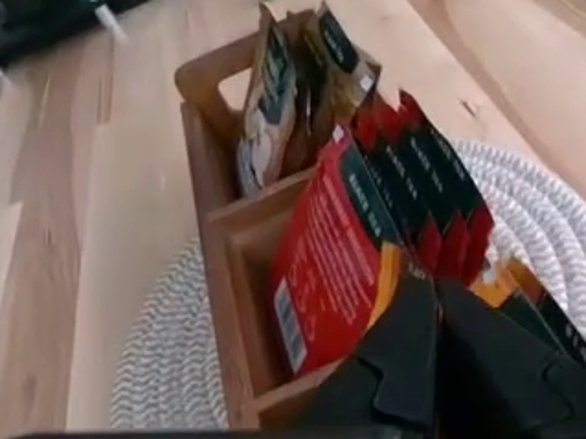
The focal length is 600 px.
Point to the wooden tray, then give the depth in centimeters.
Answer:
[214,245], 20.4 centimeters

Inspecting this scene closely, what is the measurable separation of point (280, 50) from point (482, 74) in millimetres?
128

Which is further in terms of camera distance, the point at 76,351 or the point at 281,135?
the point at 76,351

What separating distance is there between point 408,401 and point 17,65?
0.564m

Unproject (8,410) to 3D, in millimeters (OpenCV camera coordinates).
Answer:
(-117, 79, 271)

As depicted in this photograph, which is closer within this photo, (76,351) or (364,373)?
(364,373)

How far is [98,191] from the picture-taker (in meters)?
0.361

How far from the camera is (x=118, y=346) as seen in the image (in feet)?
0.888

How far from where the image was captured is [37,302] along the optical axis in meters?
0.314

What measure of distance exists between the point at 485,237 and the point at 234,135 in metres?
0.151

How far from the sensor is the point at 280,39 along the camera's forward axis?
8.95 inches

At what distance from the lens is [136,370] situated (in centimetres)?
24.9

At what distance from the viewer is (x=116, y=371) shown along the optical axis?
260 mm

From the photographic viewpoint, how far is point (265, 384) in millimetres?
168

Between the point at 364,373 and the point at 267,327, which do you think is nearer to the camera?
the point at 364,373

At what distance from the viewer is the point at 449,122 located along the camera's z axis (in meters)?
0.283

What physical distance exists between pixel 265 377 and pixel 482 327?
10.1cm

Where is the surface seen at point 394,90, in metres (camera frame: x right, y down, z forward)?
(0.055, -0.070, 0.317)
